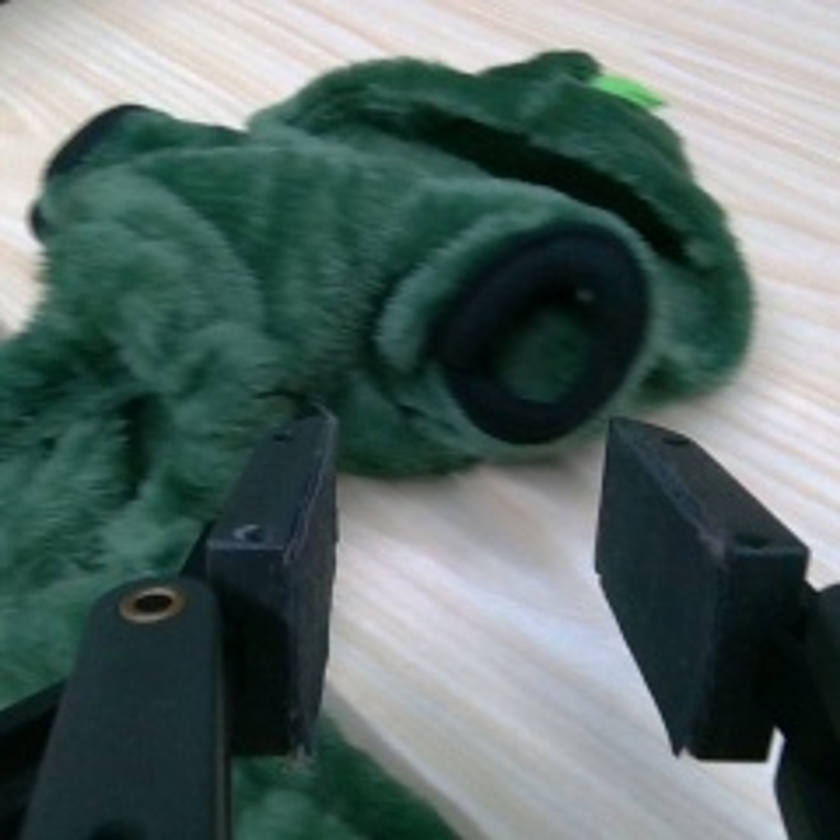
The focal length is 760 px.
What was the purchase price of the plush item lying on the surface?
The price of the plush item cannot be determined from the photo.
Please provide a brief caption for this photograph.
Open gripper before a furry green item
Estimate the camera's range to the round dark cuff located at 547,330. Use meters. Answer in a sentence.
Along the camera's viewing axis, the round dark cuff located at 547,330 is 0.163 metres out.
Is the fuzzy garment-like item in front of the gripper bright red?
No, the fuzzy item is dark green.
